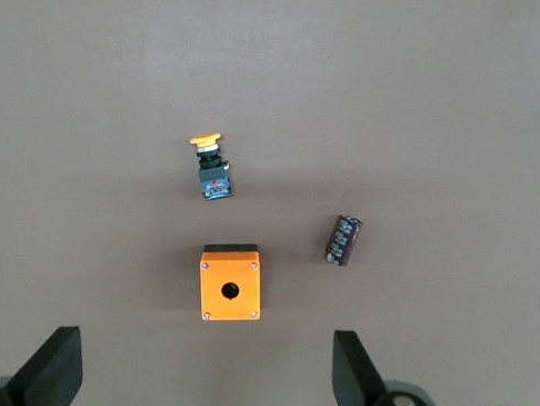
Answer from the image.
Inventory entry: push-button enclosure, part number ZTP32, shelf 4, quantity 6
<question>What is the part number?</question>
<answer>ZTP32</answer>
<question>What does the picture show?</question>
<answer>It shows a gripper's view of an orange box, a yellow-topped switch part and a dark cylinder on a plain surface.</answer>
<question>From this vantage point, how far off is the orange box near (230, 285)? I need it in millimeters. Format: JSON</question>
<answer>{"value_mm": 538}</answer>
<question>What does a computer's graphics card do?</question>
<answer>It processes and renders the images shown on the screen.</answer>
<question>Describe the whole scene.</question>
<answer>Three small items lie spread out on a plain grey-brown surface: an orange box with a round hole, a switch-like part with a yellow top, and a dark cylinder with pale printing. The orange box has a screw at each corner of its face. Two dark gripper fingers reach in from the bottom corners.</answer>
